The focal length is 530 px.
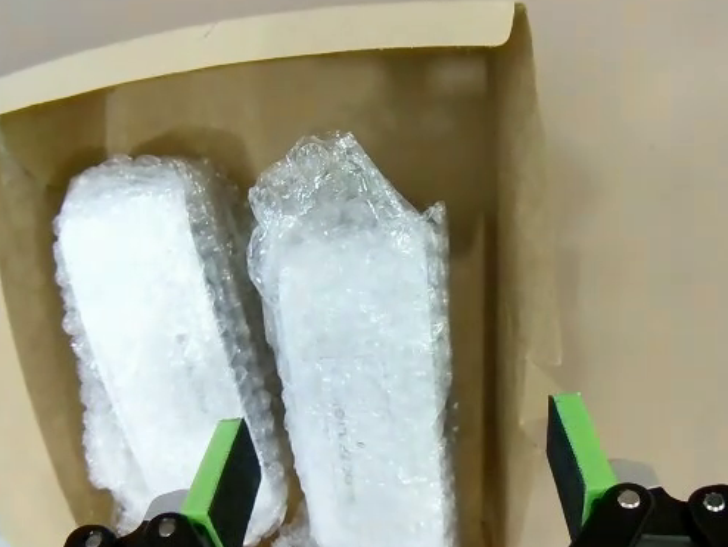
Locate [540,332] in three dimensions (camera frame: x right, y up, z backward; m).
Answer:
(0.054, -0.018, -0.159)

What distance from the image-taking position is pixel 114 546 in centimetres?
9.4

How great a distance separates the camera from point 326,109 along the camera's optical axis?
221mm

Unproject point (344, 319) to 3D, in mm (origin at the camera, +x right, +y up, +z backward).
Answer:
(-6, -14, -163)

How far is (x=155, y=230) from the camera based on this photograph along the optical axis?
16.4 centimetres

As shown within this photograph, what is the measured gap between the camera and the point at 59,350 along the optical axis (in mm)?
197

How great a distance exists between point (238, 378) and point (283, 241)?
0.056 m

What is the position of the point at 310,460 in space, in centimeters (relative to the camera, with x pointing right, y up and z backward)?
(-1.9, -6.6, -18.0)

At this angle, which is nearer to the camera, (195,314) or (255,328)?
(195,314)

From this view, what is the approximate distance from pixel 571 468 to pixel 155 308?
13.4 centimetres

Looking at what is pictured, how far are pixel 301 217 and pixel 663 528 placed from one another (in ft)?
0.405

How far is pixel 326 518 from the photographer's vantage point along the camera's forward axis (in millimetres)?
186

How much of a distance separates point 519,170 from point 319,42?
72 mm

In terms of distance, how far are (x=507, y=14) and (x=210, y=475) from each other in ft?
0.449

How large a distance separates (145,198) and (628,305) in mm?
209

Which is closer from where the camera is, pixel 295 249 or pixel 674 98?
pixel 295 249

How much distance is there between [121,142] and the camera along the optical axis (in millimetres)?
232

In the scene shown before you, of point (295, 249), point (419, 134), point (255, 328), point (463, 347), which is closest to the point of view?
point (295, 249)

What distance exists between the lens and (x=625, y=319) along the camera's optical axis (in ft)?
0.759

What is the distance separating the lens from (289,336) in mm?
168

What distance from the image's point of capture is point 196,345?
0.571 feet

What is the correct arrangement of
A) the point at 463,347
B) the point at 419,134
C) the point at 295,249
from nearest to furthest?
the point at 295,249
the point at 419,134
the point at 463,347

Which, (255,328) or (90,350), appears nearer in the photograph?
(90,350)
